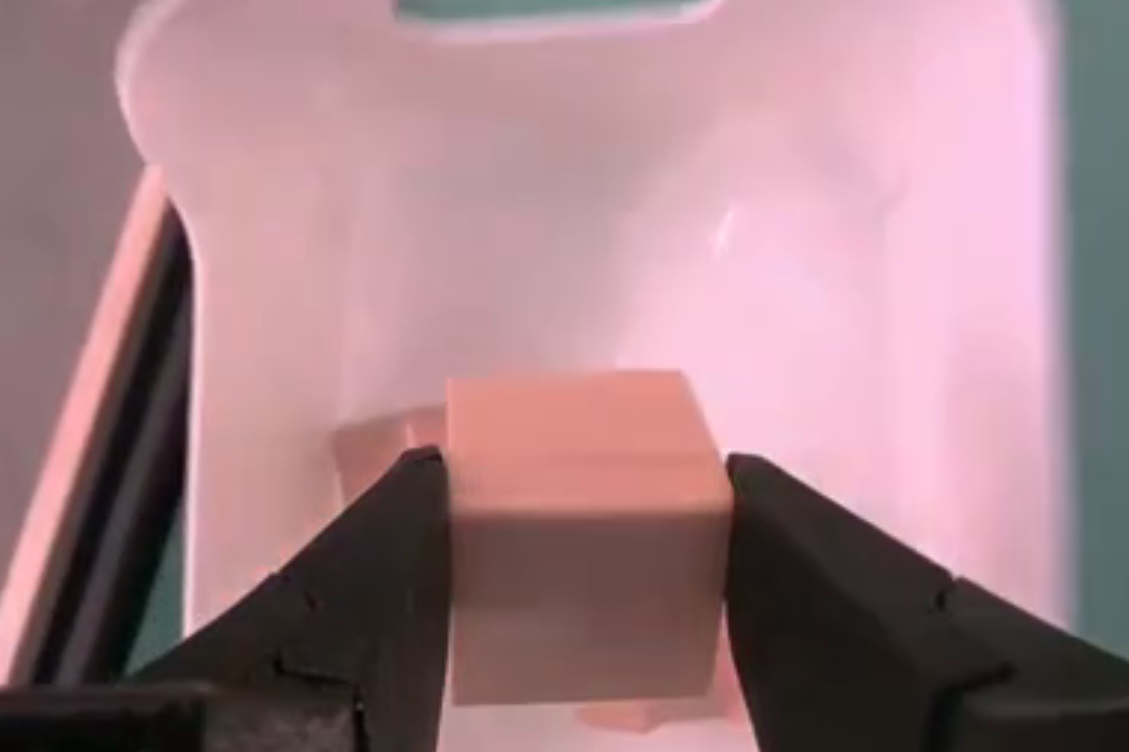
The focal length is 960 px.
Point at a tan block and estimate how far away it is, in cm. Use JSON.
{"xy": [573, 535], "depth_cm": 10.0}
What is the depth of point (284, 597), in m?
0.071
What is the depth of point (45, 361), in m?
1.242
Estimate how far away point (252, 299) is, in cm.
19.3
